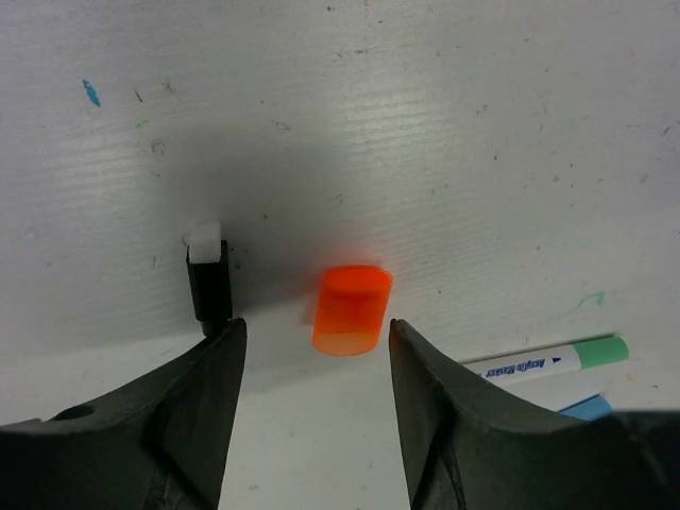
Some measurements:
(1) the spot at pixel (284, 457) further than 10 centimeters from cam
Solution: yes
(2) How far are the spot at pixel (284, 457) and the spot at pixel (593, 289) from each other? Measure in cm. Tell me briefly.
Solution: Roughly 17.3 centimeters.
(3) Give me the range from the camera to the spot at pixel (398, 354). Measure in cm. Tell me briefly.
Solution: It's roughly 13.1 centimeters from the lens.
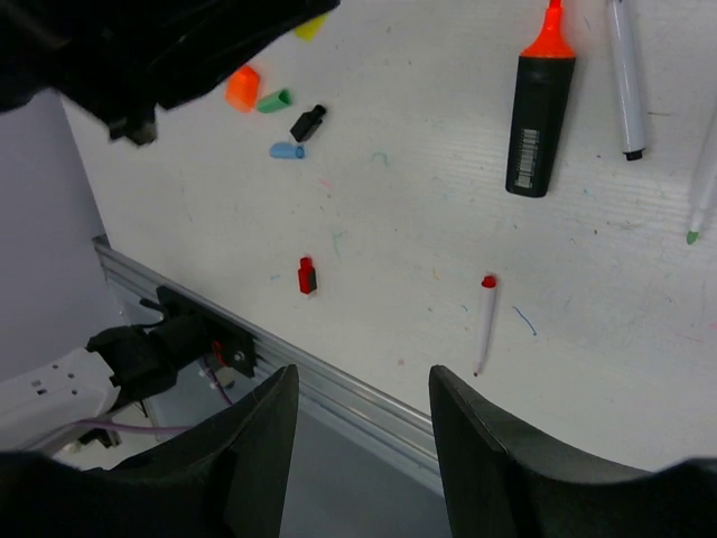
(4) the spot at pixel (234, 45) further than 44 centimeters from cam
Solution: no
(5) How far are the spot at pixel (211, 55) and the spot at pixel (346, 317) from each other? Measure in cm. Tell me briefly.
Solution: Roughly 27.5 centimeters.
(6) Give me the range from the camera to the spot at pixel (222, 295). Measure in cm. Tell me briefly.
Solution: It's roughly 54.7 centimeters from the lens.
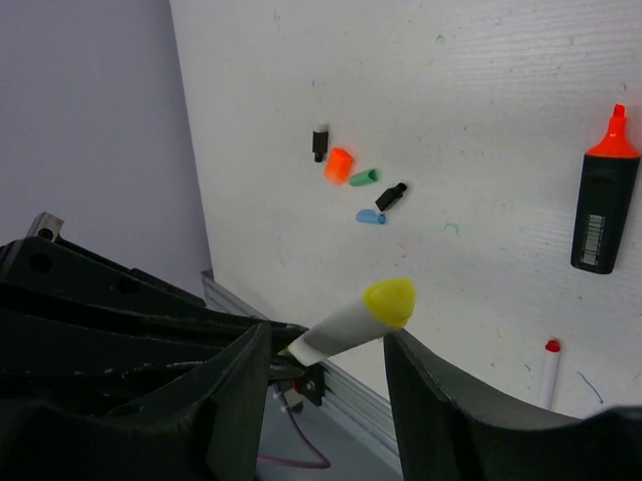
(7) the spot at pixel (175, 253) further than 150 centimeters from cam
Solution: no
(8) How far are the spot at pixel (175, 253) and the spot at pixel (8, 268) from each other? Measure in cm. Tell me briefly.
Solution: Roughly 66.1 centimeters.
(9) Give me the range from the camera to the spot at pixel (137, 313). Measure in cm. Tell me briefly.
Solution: It's roughly 16.8 centimeters from the lens.
